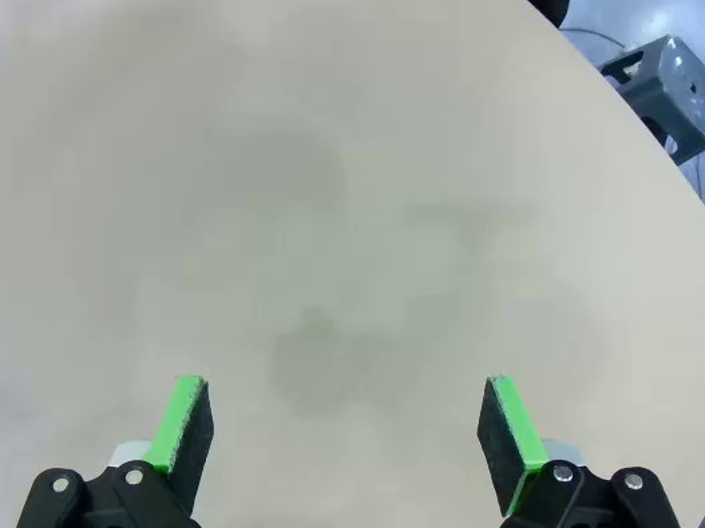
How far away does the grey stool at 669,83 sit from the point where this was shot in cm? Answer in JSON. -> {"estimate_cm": 96.9}
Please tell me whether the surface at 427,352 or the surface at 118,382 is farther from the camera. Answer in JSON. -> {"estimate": "surface at 427,352"}
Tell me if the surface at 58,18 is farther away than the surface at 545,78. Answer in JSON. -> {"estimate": false}
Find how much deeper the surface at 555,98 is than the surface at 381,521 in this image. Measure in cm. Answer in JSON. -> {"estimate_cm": 6.0}
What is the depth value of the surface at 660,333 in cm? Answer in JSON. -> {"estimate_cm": 31.6}
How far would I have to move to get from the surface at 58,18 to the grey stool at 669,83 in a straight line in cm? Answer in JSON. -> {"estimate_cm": 125.3}
